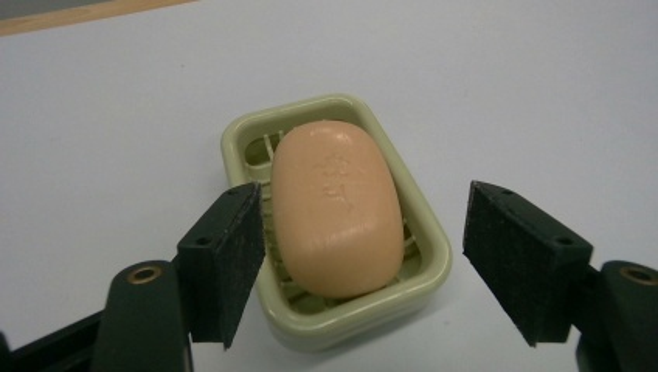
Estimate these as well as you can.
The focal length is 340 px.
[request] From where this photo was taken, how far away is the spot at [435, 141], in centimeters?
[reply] 22.0 cm
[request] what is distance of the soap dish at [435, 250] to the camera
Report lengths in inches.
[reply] 5.7 in
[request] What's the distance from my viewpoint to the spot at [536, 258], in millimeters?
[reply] 69 mm
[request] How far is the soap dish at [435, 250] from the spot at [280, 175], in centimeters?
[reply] 7.6 cm
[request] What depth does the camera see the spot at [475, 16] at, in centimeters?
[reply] 30.1 cm
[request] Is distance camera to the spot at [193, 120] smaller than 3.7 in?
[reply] No
